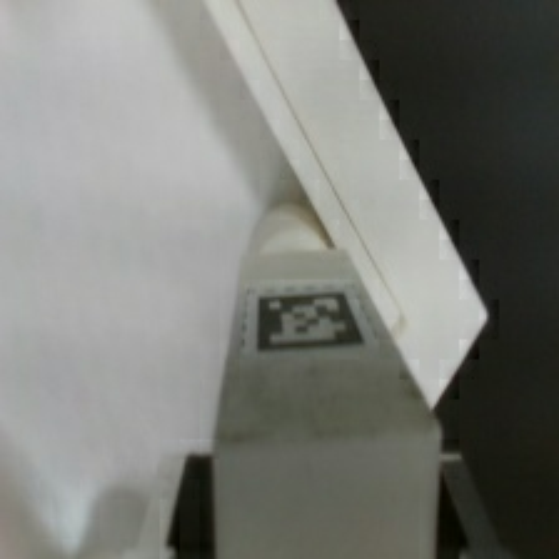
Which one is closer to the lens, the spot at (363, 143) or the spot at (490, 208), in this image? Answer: the spot at (363, 143)
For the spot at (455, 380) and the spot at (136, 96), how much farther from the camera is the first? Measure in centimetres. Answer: 2.6cm
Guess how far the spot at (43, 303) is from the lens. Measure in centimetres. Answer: 15.1cm
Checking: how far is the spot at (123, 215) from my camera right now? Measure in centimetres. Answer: 14.7cm
